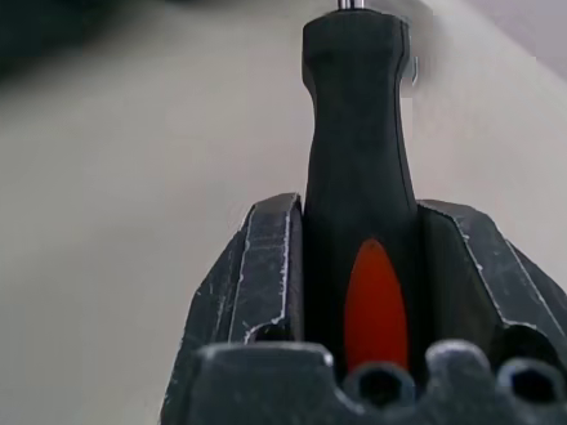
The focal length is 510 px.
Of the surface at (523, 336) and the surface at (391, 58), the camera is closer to the surface at (523, 336).
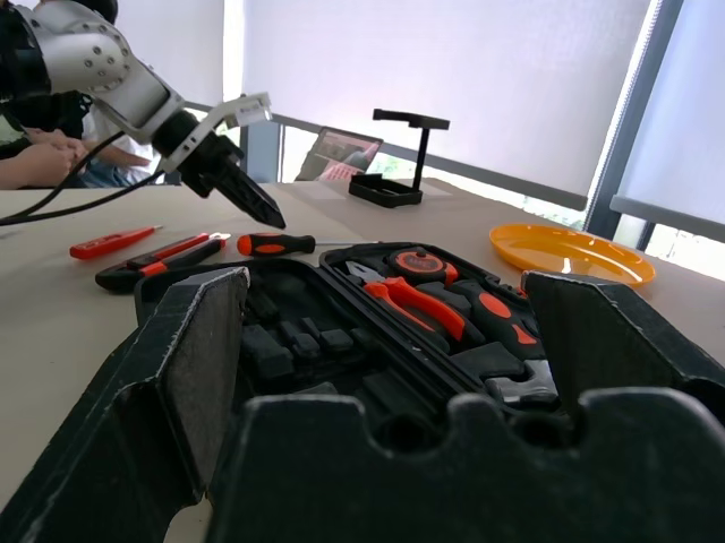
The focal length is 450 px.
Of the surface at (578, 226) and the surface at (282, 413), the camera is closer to the surface at (282, 413).
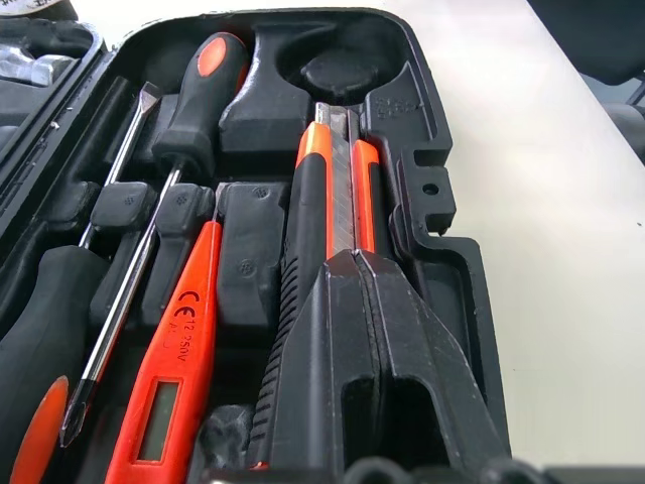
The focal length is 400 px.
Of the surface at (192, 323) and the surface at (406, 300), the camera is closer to the surface at (406, 300).
